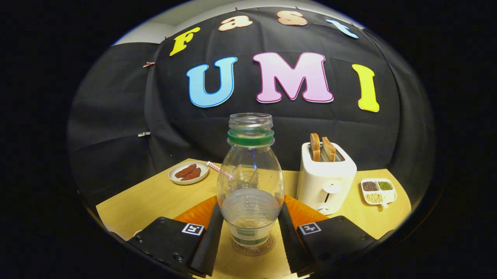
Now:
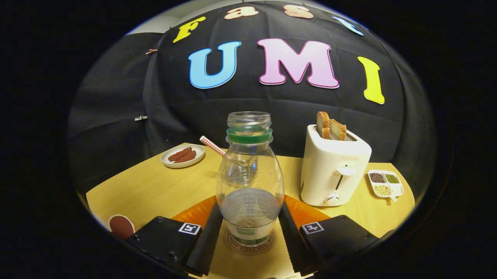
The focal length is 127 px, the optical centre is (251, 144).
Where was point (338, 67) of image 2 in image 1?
[332, 79]
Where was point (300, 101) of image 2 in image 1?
[296, 117]
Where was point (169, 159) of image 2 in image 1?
[176, 175]
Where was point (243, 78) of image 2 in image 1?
[241, 96]
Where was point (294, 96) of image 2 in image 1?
[289, 113]
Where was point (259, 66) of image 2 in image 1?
[255, 84]
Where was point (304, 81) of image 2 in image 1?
[300, 98]
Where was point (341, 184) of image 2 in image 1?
[329, 199]
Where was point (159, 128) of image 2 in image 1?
[163, 145]
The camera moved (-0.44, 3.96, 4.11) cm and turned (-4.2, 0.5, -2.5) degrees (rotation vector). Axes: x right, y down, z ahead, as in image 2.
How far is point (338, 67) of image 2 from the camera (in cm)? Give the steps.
Match in image 1: (332, 79)
Lens distortion: too large to triangulate
Estimated depth ≈ 34.8 cm
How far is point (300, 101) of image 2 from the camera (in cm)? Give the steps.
Match in image 1: (296, 117)
Lens distortion: too large to triangulate
Estimated depth ≈ 46.1 cm
